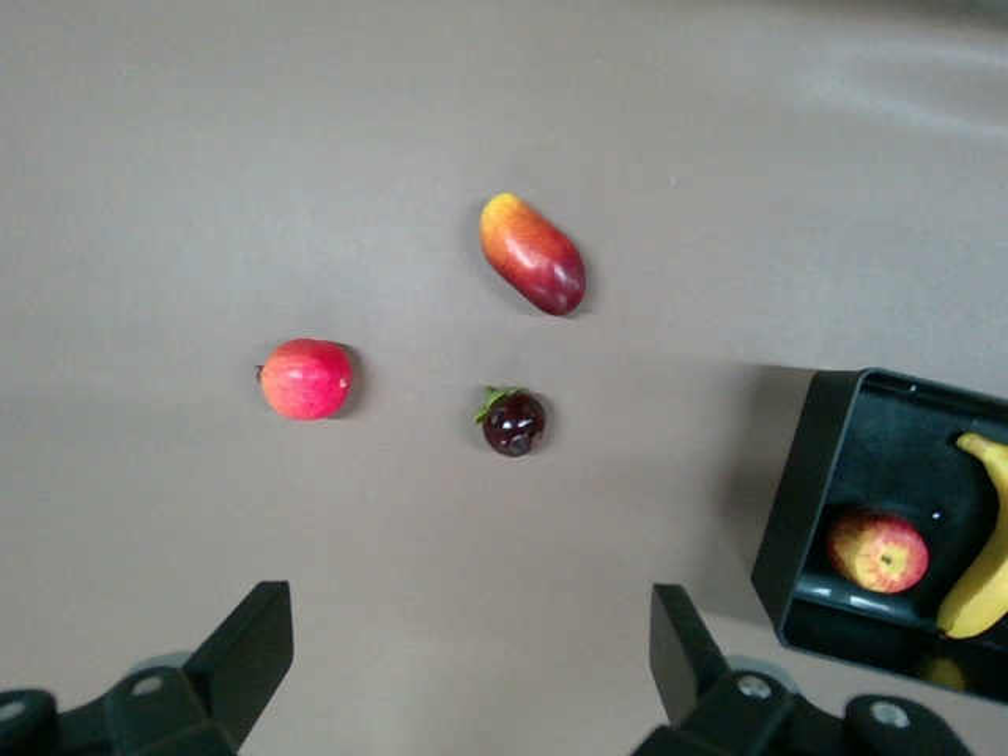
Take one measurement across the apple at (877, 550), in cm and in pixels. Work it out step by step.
True size ≈ 6.9 cm
Edges: (860, 585), (895, 515)
Apparent size = √((895 - 860)² + (585 - 515)²) = 78 px
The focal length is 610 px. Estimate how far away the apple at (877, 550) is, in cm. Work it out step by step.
Distance from the camera = focal length · true size / apparent size = 610 · 6.9 / 78 = 54.0 cm
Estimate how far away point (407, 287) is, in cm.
59.3
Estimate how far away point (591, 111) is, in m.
0.564
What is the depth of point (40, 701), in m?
0.098
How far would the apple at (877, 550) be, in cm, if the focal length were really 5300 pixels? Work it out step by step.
Distance from the camera = focal length · true size / apparent size = 5300 · 6.9 / 78 = 468.8 cm
